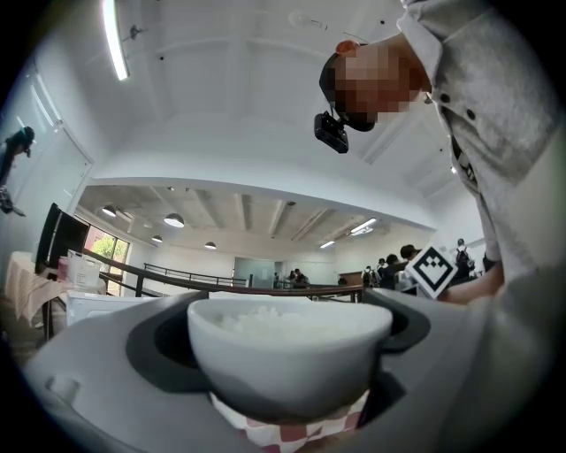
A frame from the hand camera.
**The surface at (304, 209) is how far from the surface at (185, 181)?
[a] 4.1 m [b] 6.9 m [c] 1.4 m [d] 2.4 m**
[a] 4.1 m

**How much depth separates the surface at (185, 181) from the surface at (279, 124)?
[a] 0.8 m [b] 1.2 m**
[a] 0.8 m

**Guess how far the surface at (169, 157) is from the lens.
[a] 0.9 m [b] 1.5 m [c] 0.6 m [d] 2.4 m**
[b] 1.5 m

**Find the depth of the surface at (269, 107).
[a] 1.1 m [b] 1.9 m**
[b] 1.9 m

